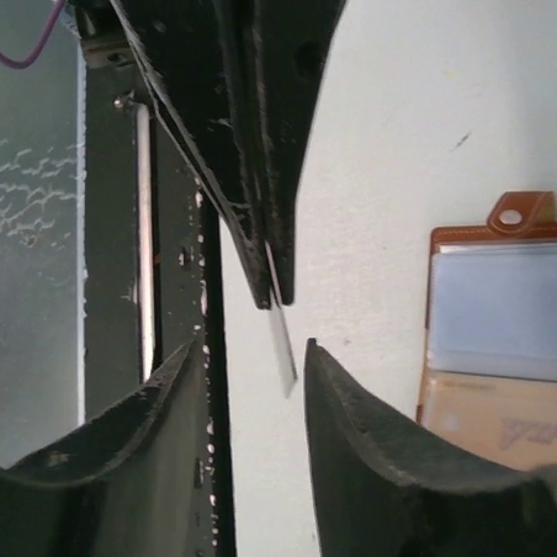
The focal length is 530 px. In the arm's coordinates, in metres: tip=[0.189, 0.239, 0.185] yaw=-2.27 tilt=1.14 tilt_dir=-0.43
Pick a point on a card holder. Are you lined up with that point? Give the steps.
Card holder: at (541, 280)
Where the gripper would land, going straight down: (406, 373)
Offset right in the image: about 0.072 m
Offset up in the image: about 0.045 m
Image right, in the arm's axes = (cos(yaw), sin(yaw)) = (cos(-2.27), sin(-2.27)) = (-0.644, -0.765)
Image up, in the arm's axes = (-sin(yaw), cos(yaw)) = (0.765, -0.644)
Move = offset right * image right + offset up * image up = 0.072 * (-0.644, -0.765) + 0.045 * (0.765, -0.644) = (-0.012, -0.084) m
New position = tip + move = (0.189, 0.239) + (-0.012, -0.084) = (0.177, 0.155) m
Distance to move = sqrt((-0.012)^2 + (-0.084)^2) = 0.085 m
Lined up (within 0.02 m)? 0.085 >= 0.02, so no
